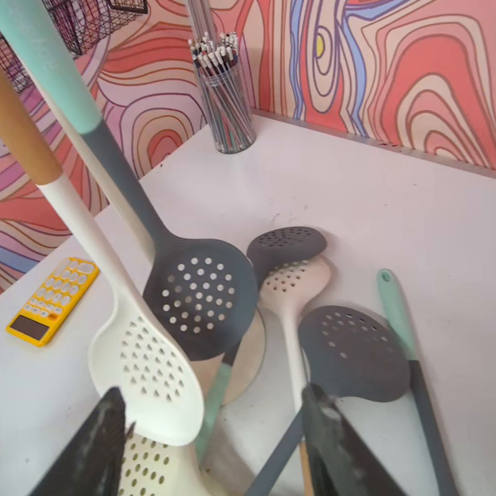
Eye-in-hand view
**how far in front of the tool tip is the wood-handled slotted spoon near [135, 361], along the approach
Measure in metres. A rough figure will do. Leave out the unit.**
0.14

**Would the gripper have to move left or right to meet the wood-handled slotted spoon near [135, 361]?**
left

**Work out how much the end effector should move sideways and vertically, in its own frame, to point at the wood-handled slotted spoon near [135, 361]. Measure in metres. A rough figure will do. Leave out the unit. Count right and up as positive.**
-0.07, -0.14

